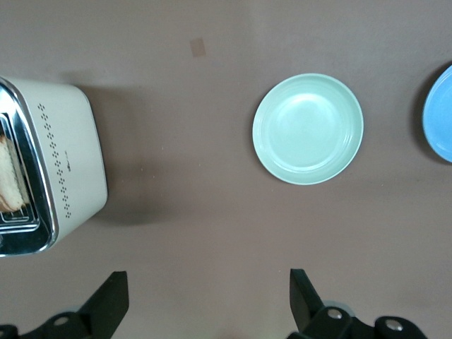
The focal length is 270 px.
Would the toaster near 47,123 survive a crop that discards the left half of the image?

no

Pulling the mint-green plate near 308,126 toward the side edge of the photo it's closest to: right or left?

right

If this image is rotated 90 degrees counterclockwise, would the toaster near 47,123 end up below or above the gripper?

below

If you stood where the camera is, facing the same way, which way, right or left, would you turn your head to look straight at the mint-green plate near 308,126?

right

